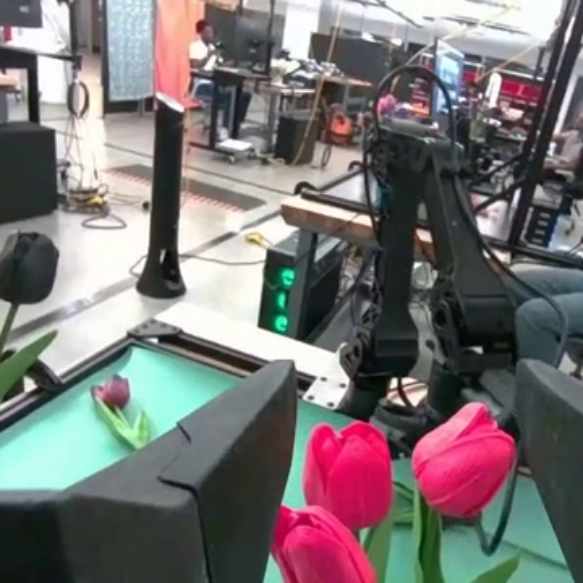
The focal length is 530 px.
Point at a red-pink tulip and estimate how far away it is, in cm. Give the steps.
Pixel: (463, 454)
Opposite edges: (424, 498), (501, 431)
Apparent size = sqrt((501 - 424)^2 + (498 - 431)^2) = 102 px
True size ≈ 4.1 cm
Distance = focal length * true size / apparent size = 530 * 4.1 / 102 = 21.3 cm
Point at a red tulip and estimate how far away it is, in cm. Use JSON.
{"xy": [316, 549], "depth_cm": 15.6}
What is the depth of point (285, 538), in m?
0.163
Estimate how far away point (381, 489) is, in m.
0.202
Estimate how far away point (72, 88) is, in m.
4.243
